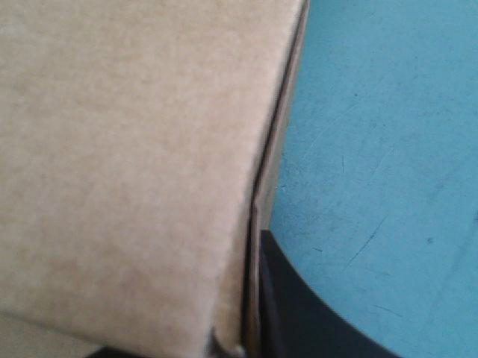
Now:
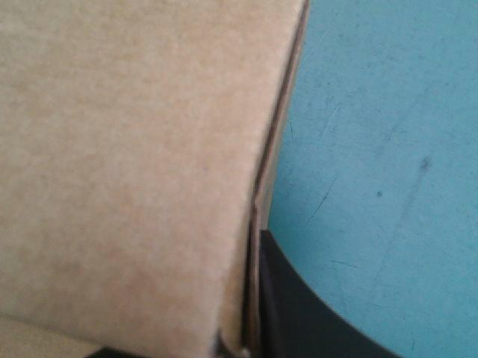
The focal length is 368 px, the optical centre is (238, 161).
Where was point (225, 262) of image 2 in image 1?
moved
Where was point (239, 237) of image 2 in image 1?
moved
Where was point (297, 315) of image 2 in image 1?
on the gripper
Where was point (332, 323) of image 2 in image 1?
on the gripper
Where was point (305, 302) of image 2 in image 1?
on the gripper
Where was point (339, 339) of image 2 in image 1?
on the gripper
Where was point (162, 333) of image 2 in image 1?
on the gripper
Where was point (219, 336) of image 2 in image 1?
on the gripper
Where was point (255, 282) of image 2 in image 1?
on the gripper
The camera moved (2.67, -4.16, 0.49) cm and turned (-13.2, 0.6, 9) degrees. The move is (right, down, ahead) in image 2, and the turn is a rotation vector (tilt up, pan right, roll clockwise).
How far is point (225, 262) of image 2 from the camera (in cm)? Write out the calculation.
In image 1: it moved, so can't triangulate
Depth by eye ≈ 9.1 cm
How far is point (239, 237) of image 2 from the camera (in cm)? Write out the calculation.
In image 1: it moved, so can't triangulate
Depth by eye ≈ 9.7 cm
